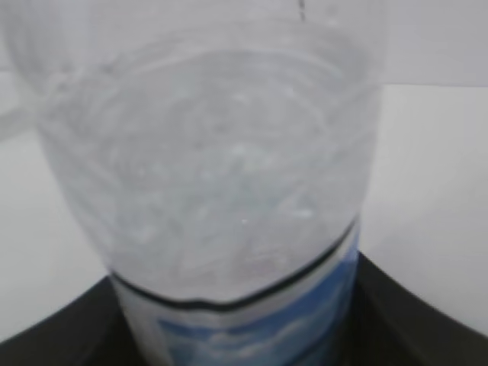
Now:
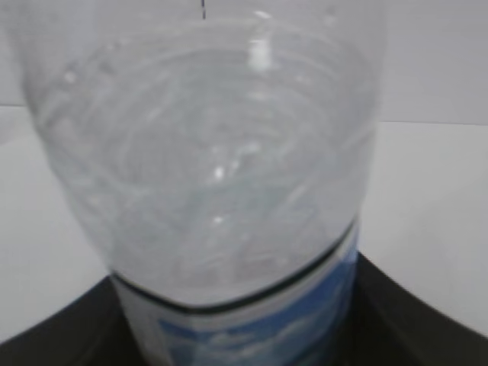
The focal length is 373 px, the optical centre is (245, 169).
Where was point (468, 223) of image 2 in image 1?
out of view
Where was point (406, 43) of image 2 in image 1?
out of view
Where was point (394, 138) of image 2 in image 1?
out of view
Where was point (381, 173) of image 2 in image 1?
out of view
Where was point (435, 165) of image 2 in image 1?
out of view
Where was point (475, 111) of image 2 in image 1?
out of view
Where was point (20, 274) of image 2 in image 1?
[62, 273]
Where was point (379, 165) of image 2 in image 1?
out of view
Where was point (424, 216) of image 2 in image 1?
out of view
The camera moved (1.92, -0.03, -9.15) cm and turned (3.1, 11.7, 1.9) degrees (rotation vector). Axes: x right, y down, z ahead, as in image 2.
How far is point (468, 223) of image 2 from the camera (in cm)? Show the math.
In image 1: out of view, so can't triangulate
Depth by eye ≈ 32.0 cm
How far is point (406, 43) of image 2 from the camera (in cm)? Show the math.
In image 1: out of view, so can't triangulate
Depth by eye ≈ 40.9 cm
